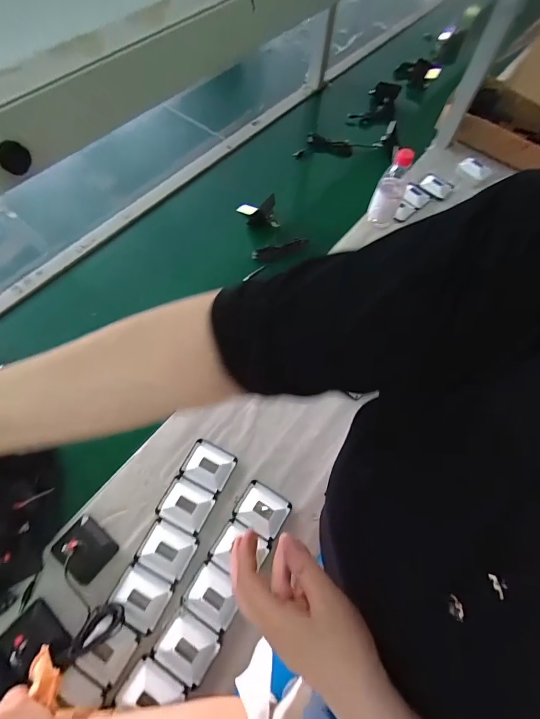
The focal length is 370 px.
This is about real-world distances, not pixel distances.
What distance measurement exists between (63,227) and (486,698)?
1.116 meters

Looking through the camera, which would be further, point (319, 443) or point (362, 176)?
point (362, 176)

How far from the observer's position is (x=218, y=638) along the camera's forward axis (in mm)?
522

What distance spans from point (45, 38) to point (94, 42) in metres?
0.206

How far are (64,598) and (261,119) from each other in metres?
1.239

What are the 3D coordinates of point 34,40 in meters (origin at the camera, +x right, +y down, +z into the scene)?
(-0.221, -0.301, 0.345)

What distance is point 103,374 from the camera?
273 millimetres

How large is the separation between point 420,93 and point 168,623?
1.666 m

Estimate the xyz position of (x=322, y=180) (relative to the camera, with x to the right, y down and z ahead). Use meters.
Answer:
(0.158, -0.545, 1.116)

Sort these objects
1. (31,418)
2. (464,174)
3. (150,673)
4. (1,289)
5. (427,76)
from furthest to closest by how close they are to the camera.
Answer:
(427,76) > (464,174) > (1,289) > (150,673) > (31,418)

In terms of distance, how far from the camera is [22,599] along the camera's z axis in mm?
526

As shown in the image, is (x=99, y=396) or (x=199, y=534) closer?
(x=99, y=396)

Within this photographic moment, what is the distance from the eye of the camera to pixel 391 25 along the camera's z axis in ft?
5.136

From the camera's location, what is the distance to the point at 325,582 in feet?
0.885

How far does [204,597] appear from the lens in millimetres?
534

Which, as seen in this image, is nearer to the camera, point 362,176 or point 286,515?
point 286,515

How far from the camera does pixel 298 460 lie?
627 mm

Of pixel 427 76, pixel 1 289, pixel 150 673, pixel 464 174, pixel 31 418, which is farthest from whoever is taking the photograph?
pixel 427 76

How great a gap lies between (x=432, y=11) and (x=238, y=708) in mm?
2719

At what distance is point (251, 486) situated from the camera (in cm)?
62.3

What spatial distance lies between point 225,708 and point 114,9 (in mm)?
657

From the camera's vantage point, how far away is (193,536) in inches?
22.74

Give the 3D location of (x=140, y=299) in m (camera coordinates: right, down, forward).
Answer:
(-0.324, -0.150, 0.918)
